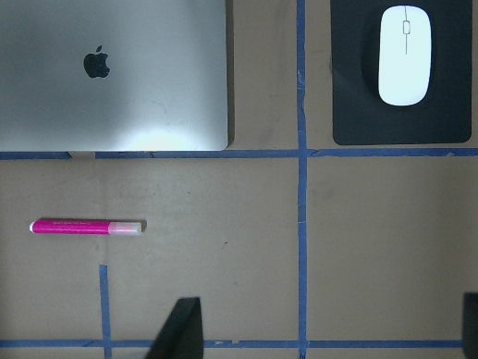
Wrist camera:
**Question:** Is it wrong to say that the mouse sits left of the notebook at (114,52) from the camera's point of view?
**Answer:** yes

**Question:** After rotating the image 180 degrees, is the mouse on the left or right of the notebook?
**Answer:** left

